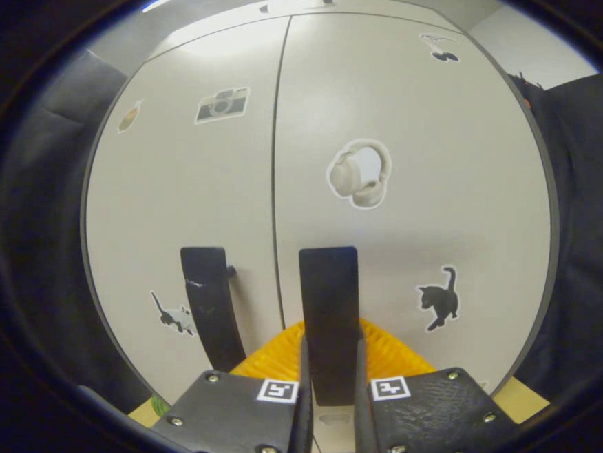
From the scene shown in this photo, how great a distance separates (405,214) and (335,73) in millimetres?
148

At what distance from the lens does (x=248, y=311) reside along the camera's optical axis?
15.6cm

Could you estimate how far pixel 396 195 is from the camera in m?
0.14

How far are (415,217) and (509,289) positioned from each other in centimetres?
12.8

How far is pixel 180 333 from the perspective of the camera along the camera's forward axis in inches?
6.68

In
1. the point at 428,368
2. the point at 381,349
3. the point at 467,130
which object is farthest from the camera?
the point at 467,130

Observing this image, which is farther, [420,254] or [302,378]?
[420,254]

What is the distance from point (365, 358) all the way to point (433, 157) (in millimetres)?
156

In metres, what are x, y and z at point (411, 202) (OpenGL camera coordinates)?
(0.076, 0.019, -0.138)

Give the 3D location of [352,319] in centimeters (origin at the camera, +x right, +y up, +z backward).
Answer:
(2.6, -5.8, -10.8)

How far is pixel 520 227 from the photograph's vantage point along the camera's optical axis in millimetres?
120

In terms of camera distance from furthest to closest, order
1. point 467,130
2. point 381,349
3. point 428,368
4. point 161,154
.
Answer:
1. point 161,154
2. point 467,130
3. point 381,349
4. point 428,368

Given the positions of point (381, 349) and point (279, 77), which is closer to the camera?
point (381, 349)

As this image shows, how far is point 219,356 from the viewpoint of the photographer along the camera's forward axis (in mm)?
114

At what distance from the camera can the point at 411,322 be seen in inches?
5.47

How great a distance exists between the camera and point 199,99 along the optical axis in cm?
16.5

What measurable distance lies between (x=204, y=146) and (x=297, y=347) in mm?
178

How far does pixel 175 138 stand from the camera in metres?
0.17

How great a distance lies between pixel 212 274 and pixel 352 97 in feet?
0.57

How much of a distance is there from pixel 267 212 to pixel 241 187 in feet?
0.10

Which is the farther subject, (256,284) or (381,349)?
(256,284)

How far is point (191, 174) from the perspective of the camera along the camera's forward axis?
0.16m

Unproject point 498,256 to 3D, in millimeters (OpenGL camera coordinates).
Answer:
(160, -28, -125)
